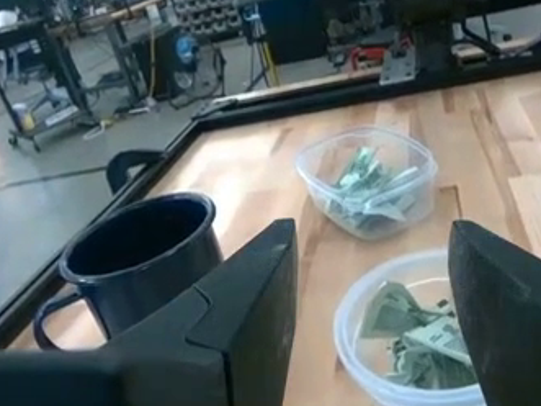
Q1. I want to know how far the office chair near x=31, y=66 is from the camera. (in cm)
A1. 345.9

